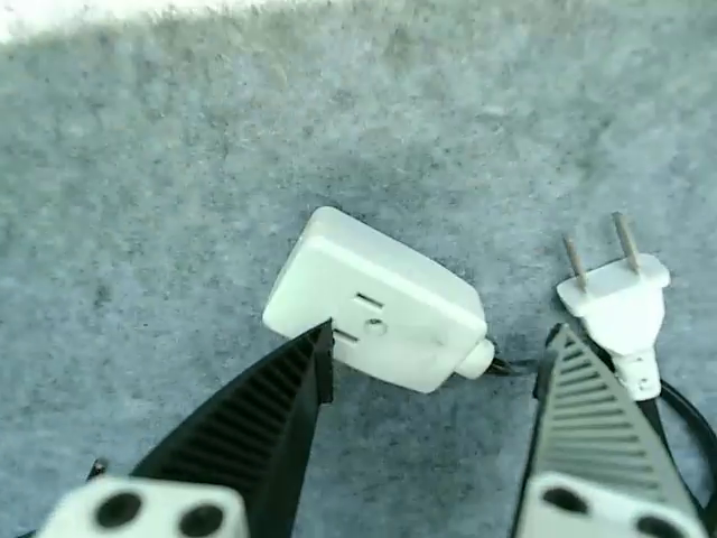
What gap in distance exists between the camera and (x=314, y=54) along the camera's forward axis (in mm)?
115

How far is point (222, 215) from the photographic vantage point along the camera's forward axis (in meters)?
0.131

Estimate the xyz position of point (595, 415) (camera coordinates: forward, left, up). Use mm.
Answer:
(95, -44, -27)

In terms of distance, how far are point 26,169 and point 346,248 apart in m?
0.084

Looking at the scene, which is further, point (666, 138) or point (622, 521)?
point (666, 138)

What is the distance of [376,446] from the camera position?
0.160 m

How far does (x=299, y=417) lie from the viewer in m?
0.105

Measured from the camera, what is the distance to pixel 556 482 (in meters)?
0.078

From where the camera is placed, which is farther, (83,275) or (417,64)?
(83,275)

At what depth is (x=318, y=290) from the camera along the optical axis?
12.0 cm

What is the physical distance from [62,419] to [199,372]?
0.162ft

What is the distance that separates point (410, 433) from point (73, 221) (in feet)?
0.372

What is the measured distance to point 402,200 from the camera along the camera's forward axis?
0.420ft

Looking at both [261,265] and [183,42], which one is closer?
[183,42]

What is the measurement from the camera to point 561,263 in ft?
0.437

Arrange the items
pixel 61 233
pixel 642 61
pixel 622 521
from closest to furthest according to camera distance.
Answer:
pixel 622 521
pixel 642 61
pixel 61 233

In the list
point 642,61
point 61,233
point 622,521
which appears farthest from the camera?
point 61,233

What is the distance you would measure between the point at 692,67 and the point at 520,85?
1.51 inches

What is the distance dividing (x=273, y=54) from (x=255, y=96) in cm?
1.0

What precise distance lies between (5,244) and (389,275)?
0.104m

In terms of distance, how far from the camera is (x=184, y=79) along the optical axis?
0.118 meters

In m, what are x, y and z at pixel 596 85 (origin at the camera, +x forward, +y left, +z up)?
(0.116, -0.054, 0.043)

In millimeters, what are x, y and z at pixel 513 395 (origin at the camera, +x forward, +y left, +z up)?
(150, -45, -36)
